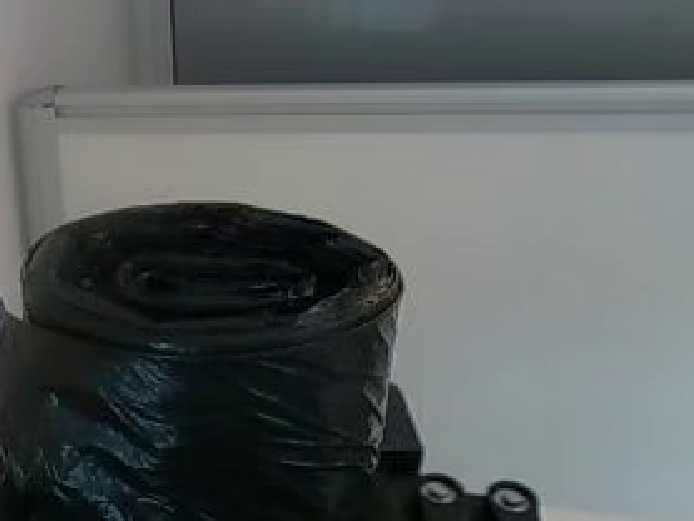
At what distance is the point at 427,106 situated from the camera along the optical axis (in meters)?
0.742

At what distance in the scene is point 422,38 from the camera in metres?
1.261

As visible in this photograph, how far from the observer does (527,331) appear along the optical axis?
0.796 metres

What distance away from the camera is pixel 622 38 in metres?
1.256

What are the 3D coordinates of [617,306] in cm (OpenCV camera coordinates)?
(20.0, 3.6, 78.7)

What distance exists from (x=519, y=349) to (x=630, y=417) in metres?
0.103

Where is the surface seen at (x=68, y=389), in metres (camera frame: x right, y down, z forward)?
(-0.038, 0.017, 0.130)

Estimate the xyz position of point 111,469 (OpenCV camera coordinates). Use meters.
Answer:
(-0.032, 0.029, 0.131)

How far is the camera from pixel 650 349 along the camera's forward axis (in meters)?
0.796

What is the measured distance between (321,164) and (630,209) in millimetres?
226

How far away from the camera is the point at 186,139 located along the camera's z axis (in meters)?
0.753

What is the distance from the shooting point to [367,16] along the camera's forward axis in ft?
4.123

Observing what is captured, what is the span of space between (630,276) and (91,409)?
2.279 ft

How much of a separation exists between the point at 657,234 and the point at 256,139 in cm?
30.1

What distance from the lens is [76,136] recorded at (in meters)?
0.757

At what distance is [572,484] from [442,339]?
16.4 centimetres

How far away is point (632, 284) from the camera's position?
78.2 cm
